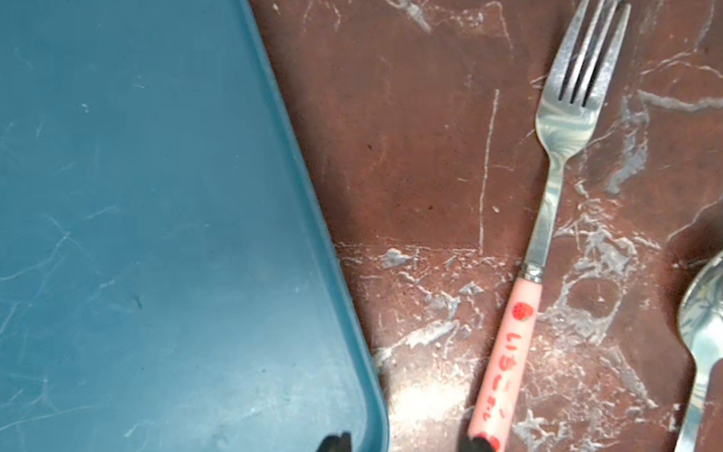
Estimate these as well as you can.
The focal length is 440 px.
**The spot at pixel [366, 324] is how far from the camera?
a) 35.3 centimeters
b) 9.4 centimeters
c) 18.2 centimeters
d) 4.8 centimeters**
c

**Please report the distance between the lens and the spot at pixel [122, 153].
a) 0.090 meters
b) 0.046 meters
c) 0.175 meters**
c

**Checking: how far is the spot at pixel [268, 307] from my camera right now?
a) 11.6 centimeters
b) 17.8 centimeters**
b

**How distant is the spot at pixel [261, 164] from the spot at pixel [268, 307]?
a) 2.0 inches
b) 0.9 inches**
a

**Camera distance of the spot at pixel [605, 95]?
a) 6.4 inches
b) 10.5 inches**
a

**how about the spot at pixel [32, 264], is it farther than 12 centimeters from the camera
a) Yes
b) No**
a

